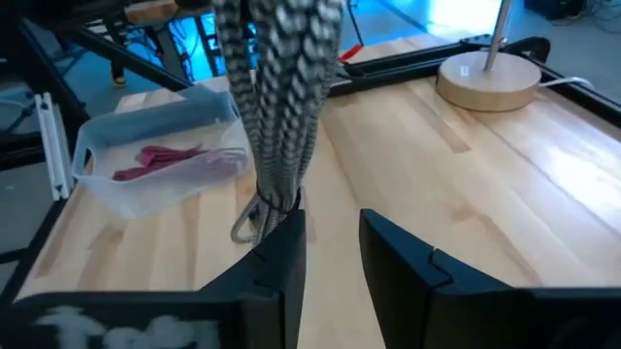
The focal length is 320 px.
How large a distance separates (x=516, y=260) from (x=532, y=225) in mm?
49

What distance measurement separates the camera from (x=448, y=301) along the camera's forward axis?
5.3 cm

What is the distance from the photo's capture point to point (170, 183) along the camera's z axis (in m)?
0.400

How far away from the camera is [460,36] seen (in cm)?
62.8

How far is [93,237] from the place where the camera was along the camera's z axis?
377mm

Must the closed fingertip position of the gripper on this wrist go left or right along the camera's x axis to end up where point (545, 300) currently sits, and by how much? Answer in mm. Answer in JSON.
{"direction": "right", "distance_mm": 16}

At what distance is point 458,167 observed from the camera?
1.271 feet

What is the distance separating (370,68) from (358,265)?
39.3 cm

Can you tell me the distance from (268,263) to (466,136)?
16.86 inches

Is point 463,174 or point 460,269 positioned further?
point 463,174

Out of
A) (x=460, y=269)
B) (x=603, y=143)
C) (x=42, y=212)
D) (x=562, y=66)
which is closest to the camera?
(x=460, y=269)

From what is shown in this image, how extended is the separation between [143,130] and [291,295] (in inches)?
20.20

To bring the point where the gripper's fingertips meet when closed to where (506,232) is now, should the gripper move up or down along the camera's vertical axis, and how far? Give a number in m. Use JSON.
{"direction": "down", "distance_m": 0.041}

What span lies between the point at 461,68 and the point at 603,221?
0.955ft

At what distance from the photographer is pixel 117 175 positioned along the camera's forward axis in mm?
437

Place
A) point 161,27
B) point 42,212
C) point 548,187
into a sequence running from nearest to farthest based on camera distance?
point 548,187 → point 42,212 → point 161,27

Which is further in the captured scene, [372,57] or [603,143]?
[372,57]

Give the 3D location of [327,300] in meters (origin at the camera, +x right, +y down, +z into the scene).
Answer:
(0.018, 0.115, 0.285)

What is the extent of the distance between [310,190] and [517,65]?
1.259ft

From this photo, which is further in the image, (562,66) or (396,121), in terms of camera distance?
(562,66)

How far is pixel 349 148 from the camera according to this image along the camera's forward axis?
43.9 cm

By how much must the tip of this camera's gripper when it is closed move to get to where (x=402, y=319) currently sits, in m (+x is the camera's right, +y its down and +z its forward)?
(0.011, 0.015, -0.038)

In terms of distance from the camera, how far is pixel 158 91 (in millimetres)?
645

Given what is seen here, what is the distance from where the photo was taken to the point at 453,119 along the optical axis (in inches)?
18.01

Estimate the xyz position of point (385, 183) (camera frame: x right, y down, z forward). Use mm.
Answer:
(94, 13, 382)

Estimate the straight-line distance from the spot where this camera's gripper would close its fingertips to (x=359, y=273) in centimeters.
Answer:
21.0

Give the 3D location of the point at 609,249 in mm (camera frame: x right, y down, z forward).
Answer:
(276, 70, 286)
